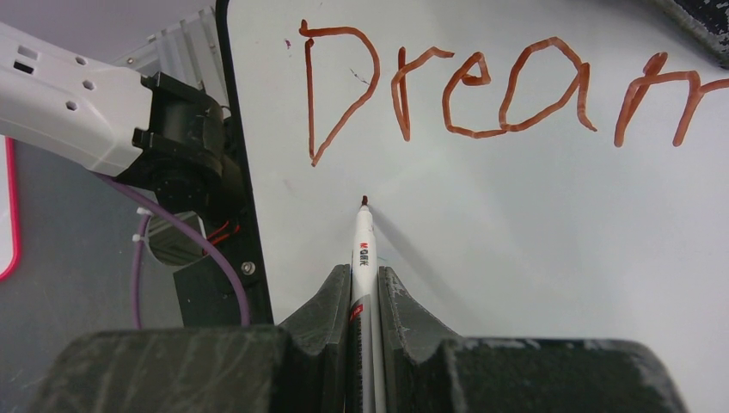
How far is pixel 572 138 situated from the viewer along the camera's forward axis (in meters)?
0.148

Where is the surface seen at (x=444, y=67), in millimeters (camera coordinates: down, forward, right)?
(-60, 154, 31)

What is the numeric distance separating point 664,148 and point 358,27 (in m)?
0.128

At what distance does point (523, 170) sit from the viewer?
0.161 m

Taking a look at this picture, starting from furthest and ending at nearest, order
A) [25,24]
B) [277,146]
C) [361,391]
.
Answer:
[25,24] → [277,146] → [361,391]

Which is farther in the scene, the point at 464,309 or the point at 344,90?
the point at 464,309

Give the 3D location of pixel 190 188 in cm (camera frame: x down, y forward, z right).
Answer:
(-1.8, 29.4, -14.3)

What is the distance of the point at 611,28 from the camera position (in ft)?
0.422

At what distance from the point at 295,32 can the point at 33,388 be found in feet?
1.499

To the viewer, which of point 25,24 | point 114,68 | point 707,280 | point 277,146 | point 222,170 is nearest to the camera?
point 707,280

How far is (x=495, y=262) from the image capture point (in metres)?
0.184

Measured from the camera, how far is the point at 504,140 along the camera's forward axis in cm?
15.8

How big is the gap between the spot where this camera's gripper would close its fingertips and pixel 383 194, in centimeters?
5.7

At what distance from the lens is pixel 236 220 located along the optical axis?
380mm

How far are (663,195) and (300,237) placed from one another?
180mm

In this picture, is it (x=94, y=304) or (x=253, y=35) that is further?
(x=94, y=304)

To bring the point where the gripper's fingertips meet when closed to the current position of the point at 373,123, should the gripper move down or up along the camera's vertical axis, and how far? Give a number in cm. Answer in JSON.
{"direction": "up", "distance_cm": 6.8}

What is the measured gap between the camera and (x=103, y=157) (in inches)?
9.87

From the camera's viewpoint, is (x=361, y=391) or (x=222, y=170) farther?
(x=222, y=170)

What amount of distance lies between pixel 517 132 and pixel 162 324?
0.383 metres

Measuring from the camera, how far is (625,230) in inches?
6.08

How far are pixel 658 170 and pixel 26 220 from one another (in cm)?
61.9

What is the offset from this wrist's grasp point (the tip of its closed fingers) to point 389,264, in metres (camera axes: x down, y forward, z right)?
(0.004, 0.063, 0.013)

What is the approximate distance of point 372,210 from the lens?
19.8 centimetres

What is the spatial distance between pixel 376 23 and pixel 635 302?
6.57 inches

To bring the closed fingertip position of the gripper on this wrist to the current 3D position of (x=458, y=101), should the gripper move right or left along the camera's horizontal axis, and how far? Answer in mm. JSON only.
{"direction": "right", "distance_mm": 39}

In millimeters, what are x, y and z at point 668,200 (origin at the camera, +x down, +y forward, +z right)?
(-4, 144, 116)
